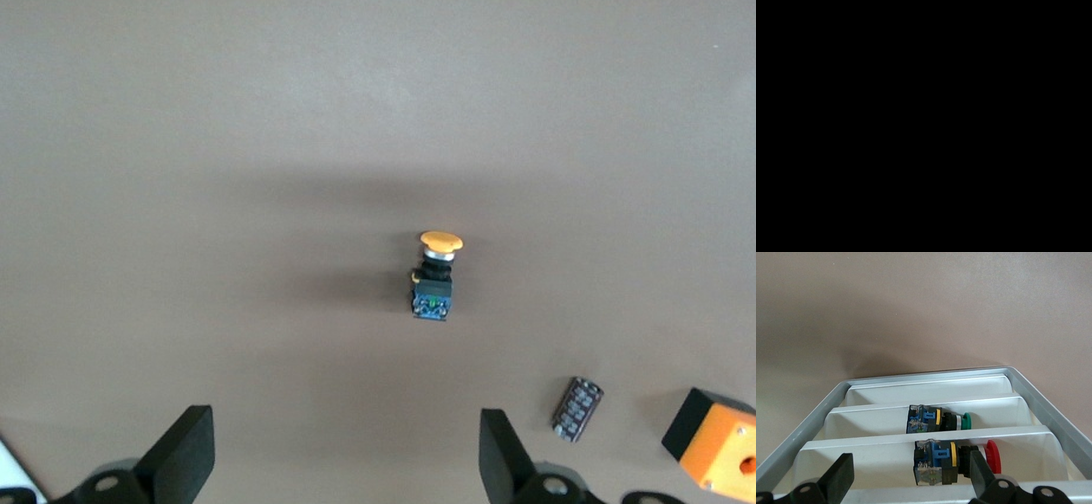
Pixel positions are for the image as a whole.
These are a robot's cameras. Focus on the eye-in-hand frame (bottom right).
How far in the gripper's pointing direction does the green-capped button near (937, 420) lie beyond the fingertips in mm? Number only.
75
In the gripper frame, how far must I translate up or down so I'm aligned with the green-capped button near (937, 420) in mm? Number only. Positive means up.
+9
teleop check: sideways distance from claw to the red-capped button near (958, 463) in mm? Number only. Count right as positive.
+39
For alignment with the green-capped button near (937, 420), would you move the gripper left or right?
right
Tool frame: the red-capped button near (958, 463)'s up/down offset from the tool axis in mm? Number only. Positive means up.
-10
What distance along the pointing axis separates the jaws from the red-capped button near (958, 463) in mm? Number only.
10
